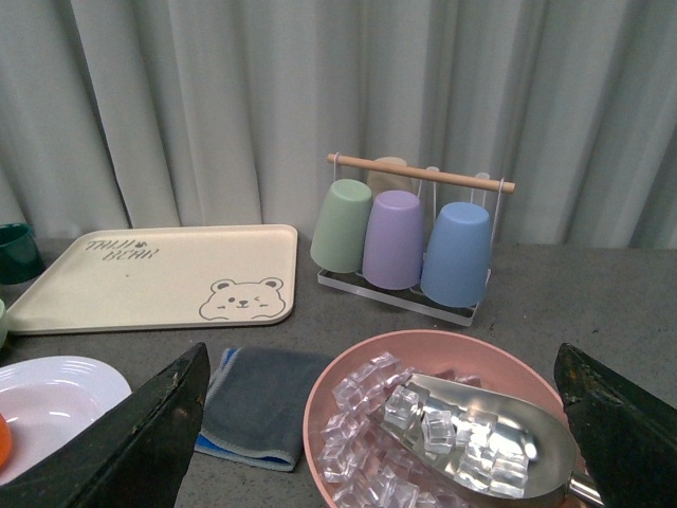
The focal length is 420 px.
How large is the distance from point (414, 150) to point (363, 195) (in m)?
0.191

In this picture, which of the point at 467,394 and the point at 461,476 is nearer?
the point at 461,476

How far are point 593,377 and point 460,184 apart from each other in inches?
18.33

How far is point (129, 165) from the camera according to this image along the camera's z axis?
0.674 metres

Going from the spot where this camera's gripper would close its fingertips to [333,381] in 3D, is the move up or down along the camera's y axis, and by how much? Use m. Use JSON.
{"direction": "down", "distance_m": 0.080}

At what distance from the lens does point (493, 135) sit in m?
0.648

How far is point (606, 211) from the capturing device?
718 millimetres

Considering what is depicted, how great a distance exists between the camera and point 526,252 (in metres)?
0.718

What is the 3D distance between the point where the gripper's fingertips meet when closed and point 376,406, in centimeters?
27.5

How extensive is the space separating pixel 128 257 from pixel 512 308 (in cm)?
60.3

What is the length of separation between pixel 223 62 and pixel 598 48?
1.739ft

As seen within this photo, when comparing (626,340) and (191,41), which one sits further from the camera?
(191,41)

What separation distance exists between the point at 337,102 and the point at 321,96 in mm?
29

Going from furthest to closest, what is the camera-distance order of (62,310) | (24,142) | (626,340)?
(24,142) → (62,310) → (626,340)

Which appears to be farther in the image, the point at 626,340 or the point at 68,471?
the point at 626,340

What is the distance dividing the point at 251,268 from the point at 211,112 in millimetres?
246

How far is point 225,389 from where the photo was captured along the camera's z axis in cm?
43.9

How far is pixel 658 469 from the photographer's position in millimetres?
72

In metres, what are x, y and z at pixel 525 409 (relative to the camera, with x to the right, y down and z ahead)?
(0.137, 0.110, 0.308)

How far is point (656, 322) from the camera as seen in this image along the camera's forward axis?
0.553m

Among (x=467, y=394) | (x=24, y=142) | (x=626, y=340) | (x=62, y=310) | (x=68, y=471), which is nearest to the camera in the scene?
(x=68, y=471)

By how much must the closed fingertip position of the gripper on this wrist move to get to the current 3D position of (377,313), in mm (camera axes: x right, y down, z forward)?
(44, 52, 473)

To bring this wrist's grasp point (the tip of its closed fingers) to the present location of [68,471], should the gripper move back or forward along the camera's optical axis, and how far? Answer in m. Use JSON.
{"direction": "back", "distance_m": 0.038}

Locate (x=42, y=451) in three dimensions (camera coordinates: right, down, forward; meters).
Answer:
(-0.281, 0.182, 0.396)

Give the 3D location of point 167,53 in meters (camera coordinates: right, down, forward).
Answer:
(-0.250, -0.301, 0.610)

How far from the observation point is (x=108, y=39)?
1.875 ft

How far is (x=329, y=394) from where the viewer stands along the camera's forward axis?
35.0cm
